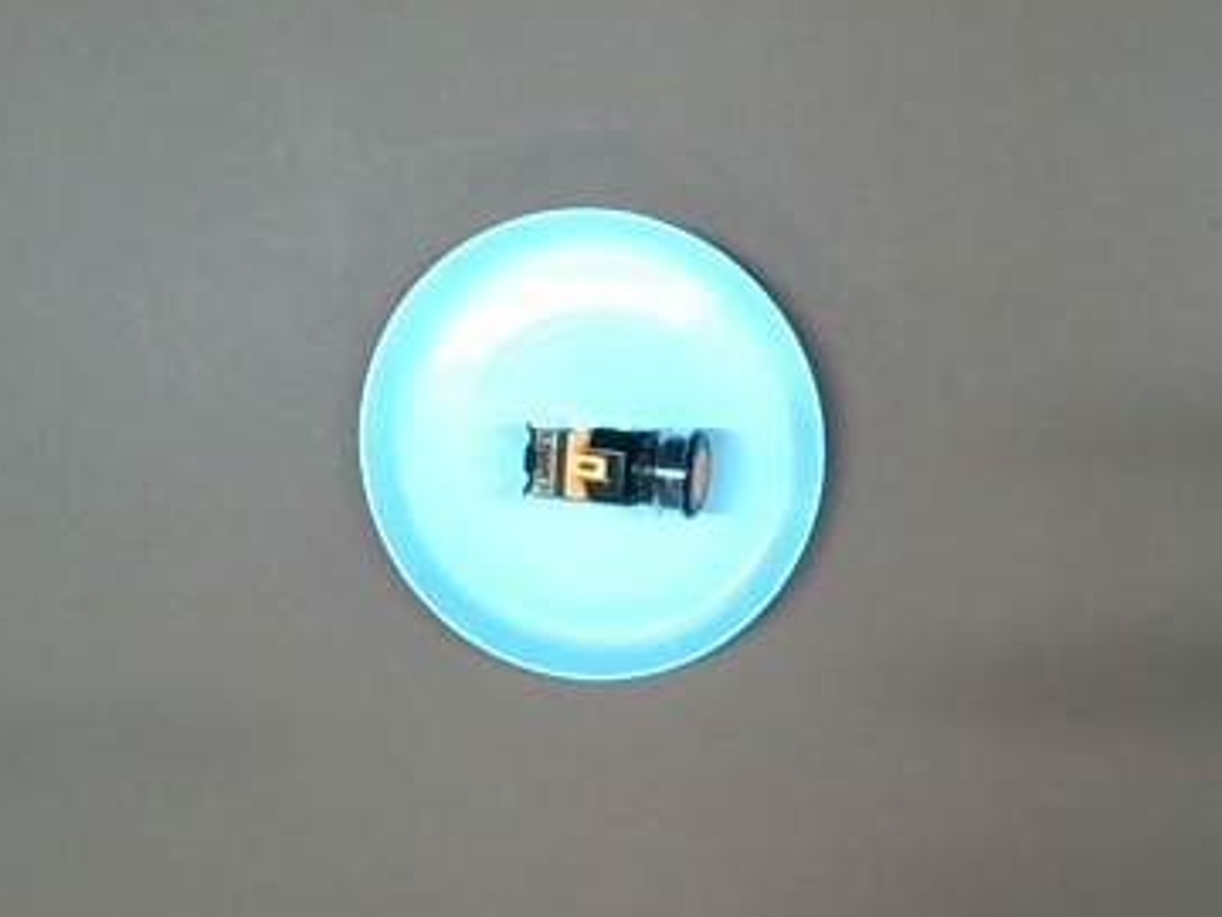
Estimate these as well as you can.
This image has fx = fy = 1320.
Prompt: How wide should I open the fingers to get around the plate, in millimeters?
Response: 186

Prompt: i need the depth for the plate
Answer in millimeters.
Response: 546

